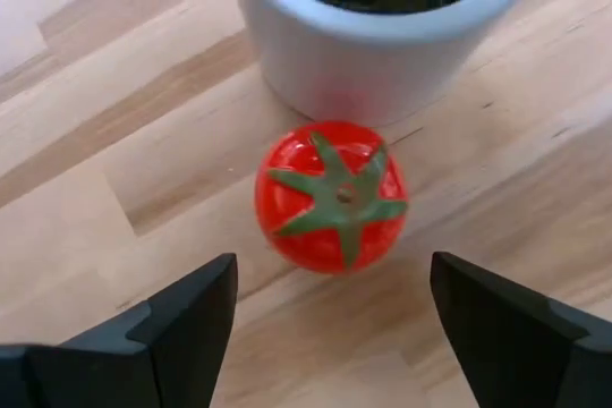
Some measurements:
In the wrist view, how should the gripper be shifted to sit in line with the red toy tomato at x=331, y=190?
left: 2 millimetres, then up: 19 millimetres

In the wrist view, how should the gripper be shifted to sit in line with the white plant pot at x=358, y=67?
right: 5 millimetres, then up: 55 millimetres

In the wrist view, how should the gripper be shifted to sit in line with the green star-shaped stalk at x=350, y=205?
right: 4 millimetres, then up: 15 millimetres

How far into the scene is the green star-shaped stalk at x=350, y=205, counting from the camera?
around 115 millimetres

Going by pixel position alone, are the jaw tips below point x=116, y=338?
no

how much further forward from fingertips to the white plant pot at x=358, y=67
around 17 millimetres

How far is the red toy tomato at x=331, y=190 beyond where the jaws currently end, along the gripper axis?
around 13 millimetres

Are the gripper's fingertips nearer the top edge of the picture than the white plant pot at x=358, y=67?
no

